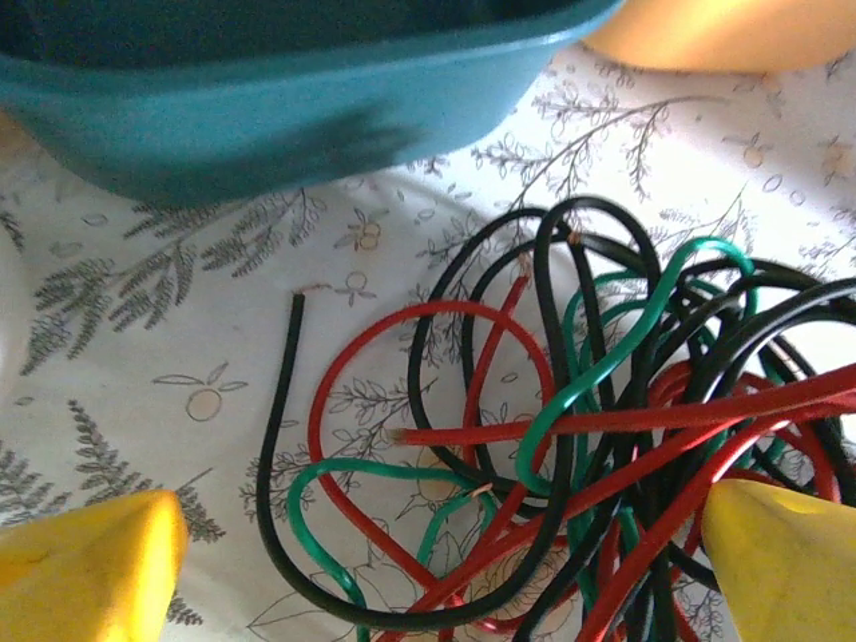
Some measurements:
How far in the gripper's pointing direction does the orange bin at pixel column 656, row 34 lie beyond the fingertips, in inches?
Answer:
4.7 inches.
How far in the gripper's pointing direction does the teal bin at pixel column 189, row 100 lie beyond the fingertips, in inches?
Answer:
0.9 inches.
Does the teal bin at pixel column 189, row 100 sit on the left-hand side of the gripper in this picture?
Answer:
Yep.
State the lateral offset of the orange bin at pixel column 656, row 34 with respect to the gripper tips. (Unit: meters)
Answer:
0.069 meters to the right.
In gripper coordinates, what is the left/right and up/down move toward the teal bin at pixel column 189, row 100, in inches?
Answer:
1.6 inches to the left, 2.7 inches up.
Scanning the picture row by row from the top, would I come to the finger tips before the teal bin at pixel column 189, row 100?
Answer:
Nope.
